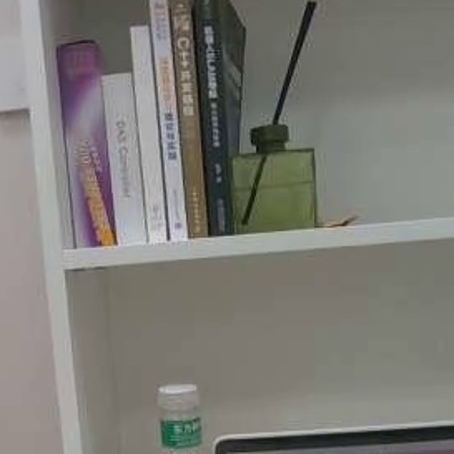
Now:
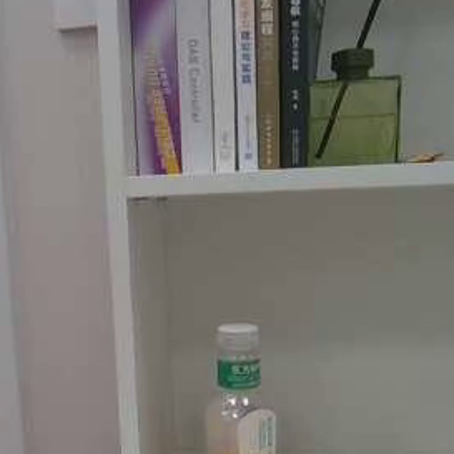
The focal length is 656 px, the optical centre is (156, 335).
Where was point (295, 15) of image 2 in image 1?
[213, 98]
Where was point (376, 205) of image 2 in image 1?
[303, 264]
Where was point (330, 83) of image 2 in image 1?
[250, 157]
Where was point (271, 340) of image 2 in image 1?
[210, 397]
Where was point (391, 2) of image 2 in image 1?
[301, 81]
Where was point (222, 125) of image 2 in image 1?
[151, 198]
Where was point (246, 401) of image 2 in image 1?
out of view
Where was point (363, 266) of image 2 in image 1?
[295, 322]
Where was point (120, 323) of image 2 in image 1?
[64, 390]
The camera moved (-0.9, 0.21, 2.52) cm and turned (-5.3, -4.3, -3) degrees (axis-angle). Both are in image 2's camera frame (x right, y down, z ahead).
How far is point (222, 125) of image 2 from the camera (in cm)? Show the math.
Match in image 1: (151, 198)
Lens distortion: small
With the camera's turn undone = (151, 198) rotated by (5.3, 4.3, 3) degrees = (210, 134)
Parallax in x = 210 − 222 = -12 px
Pixels from centre = 210 − 156 = 54 px
Depth = (focal length × move right − pixels from centre × move ahead) ÷ parallax = (656 × (-0.9) − 54 × 2.52) ÷ (-12) = (-590.4 − 136.08) ÷ (-12) = -726.48 ÷ (-12) = 60.5 cm
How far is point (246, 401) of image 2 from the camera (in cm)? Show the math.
Match in image 1: out of view, so can't triangulate
Estimated depth ≈ 61.7 cm
